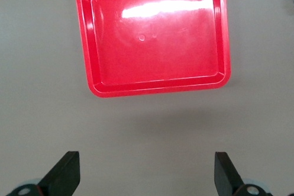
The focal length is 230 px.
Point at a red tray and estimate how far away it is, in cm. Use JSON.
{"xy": [155, 32], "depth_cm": 54.0}
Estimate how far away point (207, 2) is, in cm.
52.3
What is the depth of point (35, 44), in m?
0.564
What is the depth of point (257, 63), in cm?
53.5
